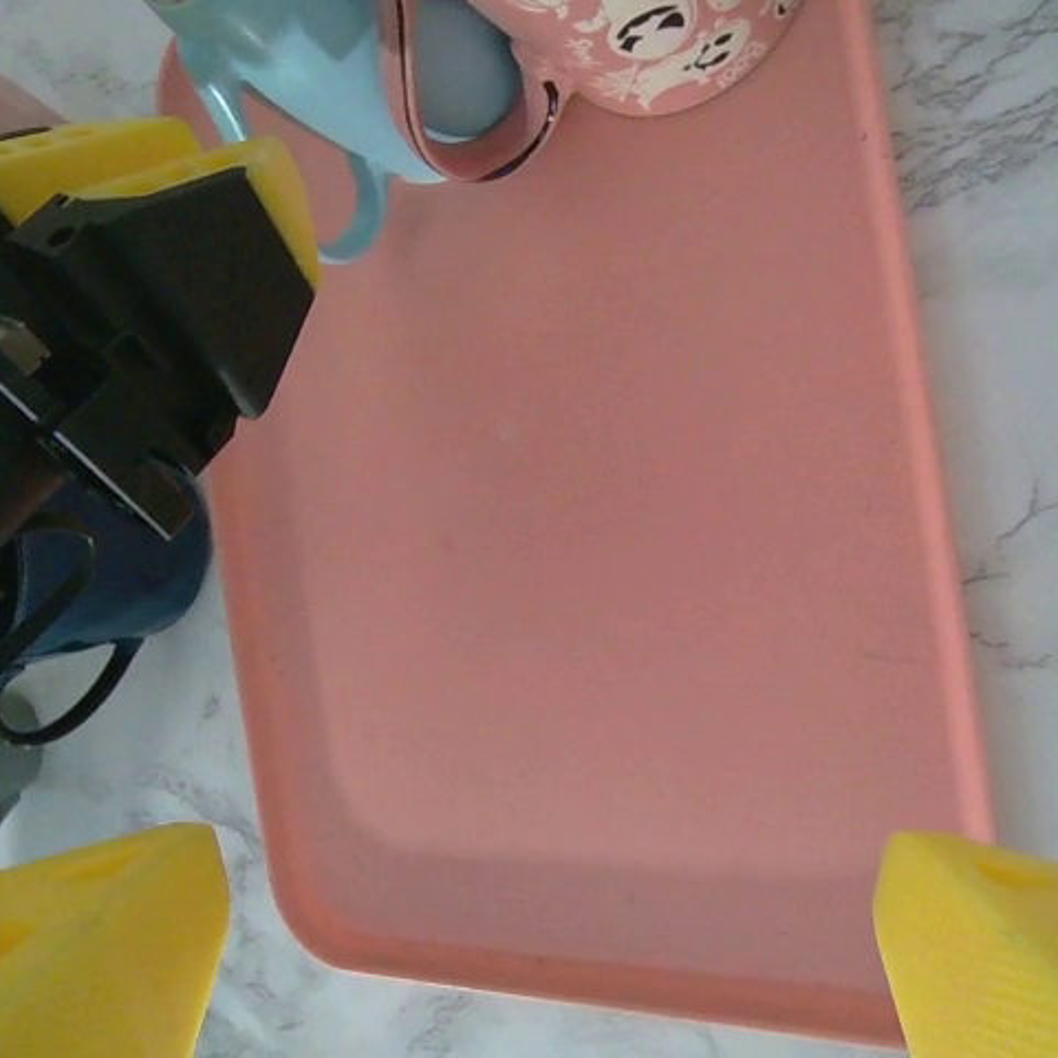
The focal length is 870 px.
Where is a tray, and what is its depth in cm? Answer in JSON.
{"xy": [598, 607], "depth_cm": 28.2}
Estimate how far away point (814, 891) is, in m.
0.254
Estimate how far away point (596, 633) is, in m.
0.283
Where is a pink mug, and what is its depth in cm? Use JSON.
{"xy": [642, 56], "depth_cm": 22.3}
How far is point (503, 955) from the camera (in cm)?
30.9
